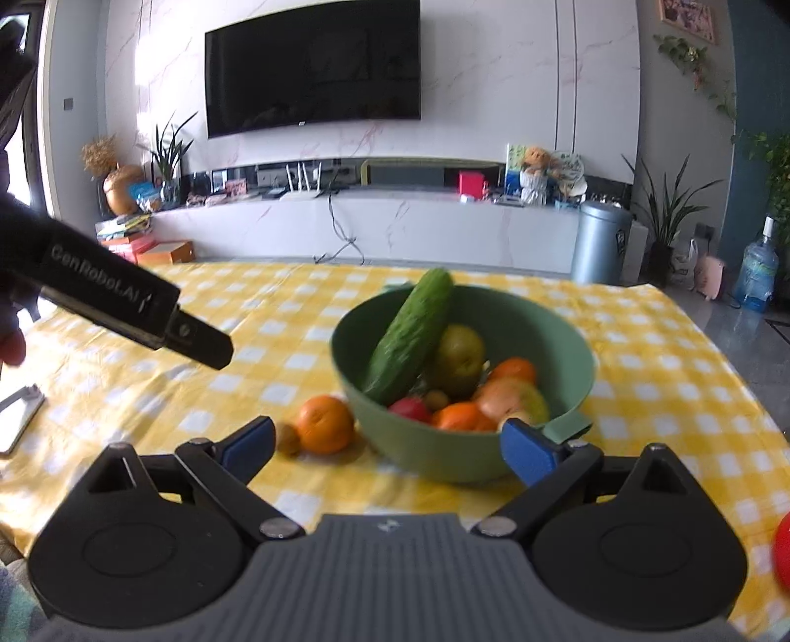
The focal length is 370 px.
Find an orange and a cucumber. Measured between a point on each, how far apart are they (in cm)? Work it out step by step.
Orange: pixel (325, 420), depth ≈ 26.1 cm
Cucumber: pixel (401, 353), depth ≈ 25.8 cm
Offset across the image ≈ 7.4 cm
Depth offset = 26.1 − 25.8 = 0.3 cm
Total distance = √(offset across the image² + depth offset²) = √(7.4² + 0.3²) = 7.4 cm
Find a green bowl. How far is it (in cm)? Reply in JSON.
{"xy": [514, 326], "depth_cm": 33.1}
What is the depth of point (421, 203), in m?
1.651
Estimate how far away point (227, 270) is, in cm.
61.6
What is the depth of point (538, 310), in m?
0.313
